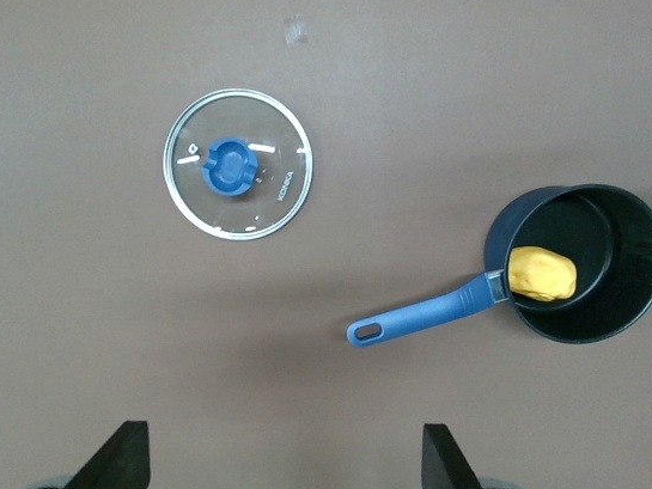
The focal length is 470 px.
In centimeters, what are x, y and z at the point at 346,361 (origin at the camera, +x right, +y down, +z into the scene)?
(2.5, 14.8, 58.0)

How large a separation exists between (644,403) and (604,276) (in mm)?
187

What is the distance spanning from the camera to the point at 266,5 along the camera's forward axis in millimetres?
511

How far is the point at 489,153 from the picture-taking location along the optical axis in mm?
540

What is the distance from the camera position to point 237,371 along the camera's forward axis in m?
0.580

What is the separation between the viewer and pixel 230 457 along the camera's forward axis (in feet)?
1.970

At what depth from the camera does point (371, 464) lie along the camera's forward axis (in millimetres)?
605

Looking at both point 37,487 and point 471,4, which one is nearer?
point 471,4

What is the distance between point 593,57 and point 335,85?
0.290 m

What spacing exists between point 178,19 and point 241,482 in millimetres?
577

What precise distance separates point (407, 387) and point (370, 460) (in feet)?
0.374

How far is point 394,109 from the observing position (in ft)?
1.745

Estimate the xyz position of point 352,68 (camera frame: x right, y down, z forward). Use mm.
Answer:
(29, -197, 524)

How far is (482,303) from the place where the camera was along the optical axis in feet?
1.584

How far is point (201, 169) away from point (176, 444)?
1.178 ft

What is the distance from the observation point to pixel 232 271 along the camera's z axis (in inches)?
22.05

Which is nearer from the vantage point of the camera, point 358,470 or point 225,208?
point 225,208

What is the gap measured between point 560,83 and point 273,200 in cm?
35.2

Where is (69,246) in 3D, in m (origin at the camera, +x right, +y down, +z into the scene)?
(-0.310, 0.003, 0.552)

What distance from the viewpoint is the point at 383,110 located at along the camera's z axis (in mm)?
532

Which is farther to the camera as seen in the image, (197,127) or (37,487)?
(37,487)
